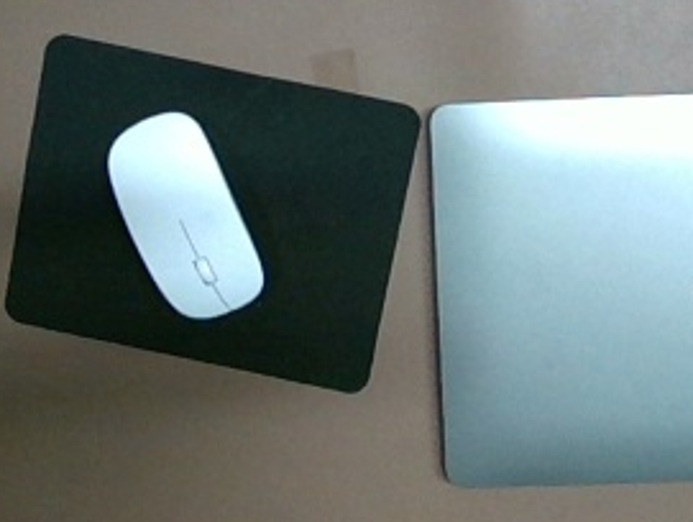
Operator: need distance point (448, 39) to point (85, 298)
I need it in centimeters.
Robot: 24.4 centimeters.
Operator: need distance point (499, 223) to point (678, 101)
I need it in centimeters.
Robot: 11.3 centimeters.
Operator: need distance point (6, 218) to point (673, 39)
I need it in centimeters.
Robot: 37.3 centimeters.
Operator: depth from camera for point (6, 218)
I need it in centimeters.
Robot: 55.8 centimeters.
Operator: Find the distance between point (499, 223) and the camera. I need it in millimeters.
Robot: 521 millimeters.
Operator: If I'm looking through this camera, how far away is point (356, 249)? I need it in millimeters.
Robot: 539 millimeters.
